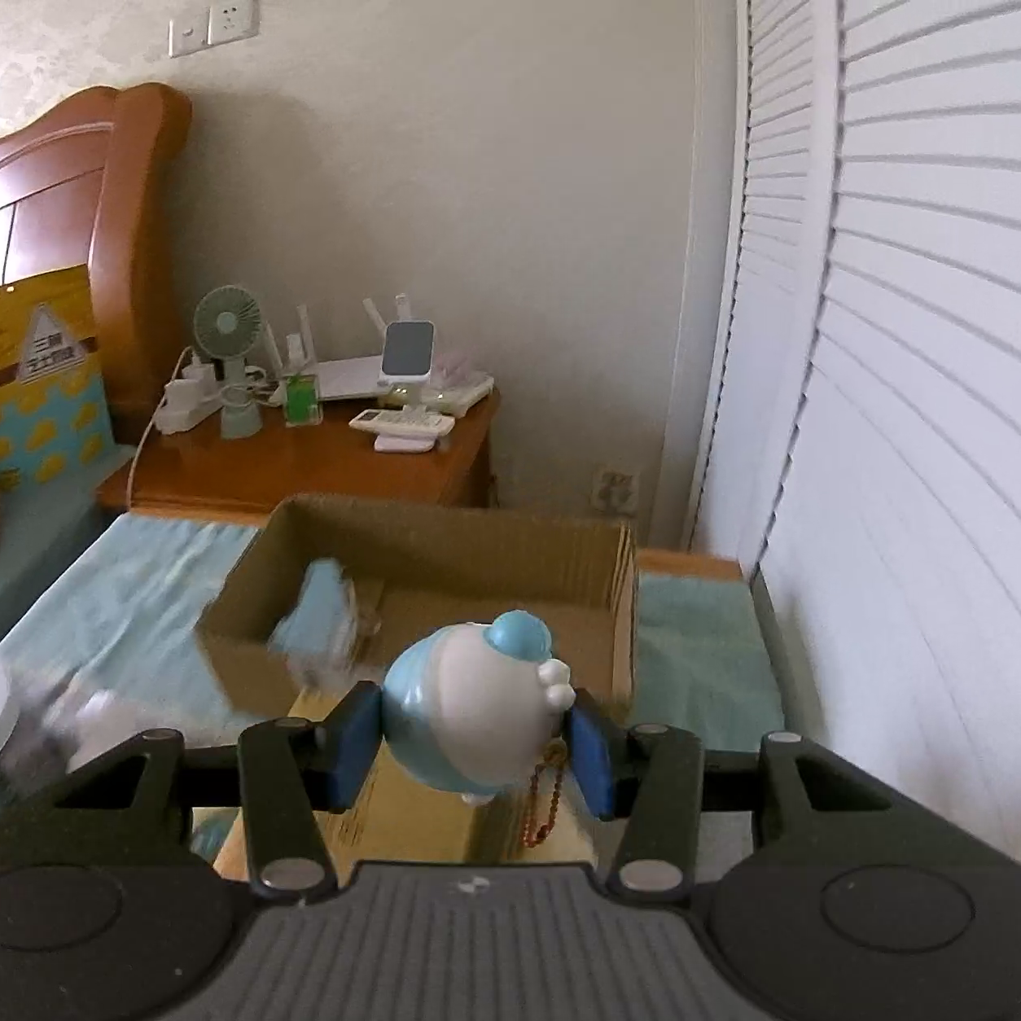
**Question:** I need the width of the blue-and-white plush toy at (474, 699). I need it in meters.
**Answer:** 0.042 meters

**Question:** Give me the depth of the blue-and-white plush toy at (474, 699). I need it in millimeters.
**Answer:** 123 millimeters

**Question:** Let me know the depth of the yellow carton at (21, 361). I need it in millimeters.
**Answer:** 656 millimeters

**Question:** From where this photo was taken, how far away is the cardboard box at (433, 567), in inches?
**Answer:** 15.7 inches

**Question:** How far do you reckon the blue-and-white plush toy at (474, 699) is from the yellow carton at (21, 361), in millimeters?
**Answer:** 894 millimeters

